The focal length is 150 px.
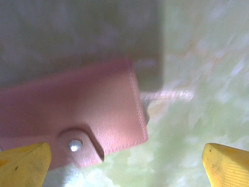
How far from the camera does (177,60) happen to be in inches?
4.67

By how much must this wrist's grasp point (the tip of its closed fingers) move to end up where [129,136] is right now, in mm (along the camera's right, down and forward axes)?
(3, 4, 23)

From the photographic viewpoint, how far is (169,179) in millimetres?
175

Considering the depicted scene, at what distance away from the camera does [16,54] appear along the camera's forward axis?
3.94 inches

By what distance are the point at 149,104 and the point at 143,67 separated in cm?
3.4

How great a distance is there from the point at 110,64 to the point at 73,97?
31mm

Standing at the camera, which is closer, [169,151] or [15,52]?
[15,52]

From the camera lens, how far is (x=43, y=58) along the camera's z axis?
103 millimetres

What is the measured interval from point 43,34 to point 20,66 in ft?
0.09

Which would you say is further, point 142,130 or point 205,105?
point 205,105

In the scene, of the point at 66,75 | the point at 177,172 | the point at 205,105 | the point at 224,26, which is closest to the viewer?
the point at 66,75

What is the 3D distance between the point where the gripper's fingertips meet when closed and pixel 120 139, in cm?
2.4

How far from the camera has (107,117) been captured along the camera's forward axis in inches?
4.16

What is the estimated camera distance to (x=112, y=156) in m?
0.15

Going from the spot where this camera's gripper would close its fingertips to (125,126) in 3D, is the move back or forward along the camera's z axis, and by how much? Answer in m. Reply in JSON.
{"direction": "forward", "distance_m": 0.017}

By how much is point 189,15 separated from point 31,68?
0.380 ft

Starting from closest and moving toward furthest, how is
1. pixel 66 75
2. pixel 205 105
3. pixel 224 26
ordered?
1. pixel 66 75
2. pixel 224 26
3. pixel 205 105

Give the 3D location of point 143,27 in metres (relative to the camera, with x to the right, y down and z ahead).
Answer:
(0.013, -0.045, 0.105)

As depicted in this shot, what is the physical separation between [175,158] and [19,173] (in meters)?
0.14

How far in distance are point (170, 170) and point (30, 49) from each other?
176 millimetres

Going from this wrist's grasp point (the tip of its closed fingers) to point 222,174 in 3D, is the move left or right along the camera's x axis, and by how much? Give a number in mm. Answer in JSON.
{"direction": "right", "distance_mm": 48}

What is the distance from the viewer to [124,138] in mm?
118

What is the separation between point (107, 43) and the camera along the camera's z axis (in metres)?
0.11

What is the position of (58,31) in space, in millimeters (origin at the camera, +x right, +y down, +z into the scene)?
(-42, -40, 98)

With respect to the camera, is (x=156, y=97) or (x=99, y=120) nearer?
(x=99, y=120)

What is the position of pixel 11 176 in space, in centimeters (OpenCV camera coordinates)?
(-4.8, 3.5, 6.4)

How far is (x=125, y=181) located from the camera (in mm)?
166
